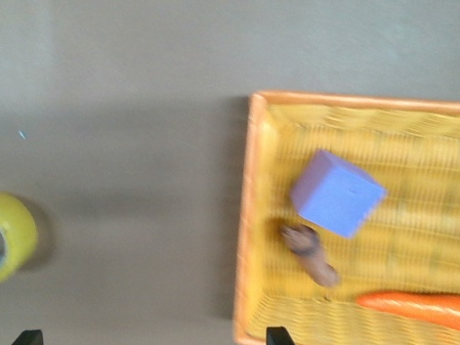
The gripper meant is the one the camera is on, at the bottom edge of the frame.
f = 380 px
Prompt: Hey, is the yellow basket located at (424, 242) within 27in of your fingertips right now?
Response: Yes

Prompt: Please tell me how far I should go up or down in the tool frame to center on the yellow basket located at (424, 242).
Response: 1.0in down

